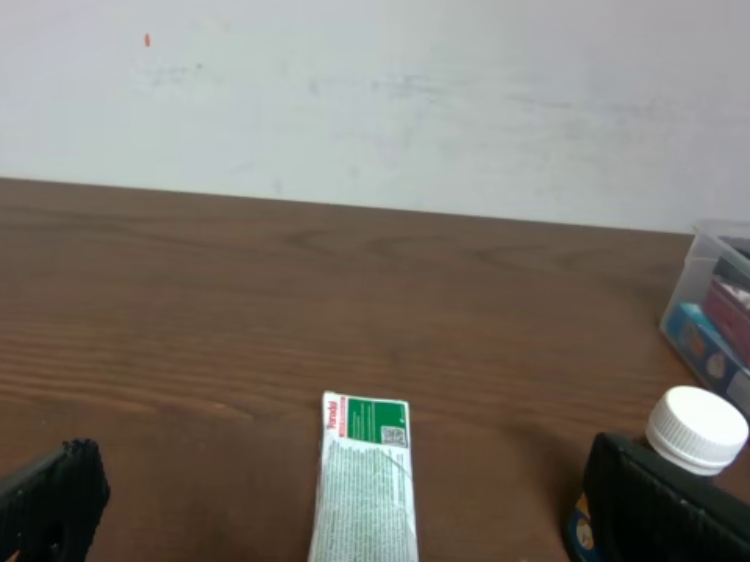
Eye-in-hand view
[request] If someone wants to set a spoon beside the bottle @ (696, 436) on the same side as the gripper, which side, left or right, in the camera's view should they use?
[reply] Left.
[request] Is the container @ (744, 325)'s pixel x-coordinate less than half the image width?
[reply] No.
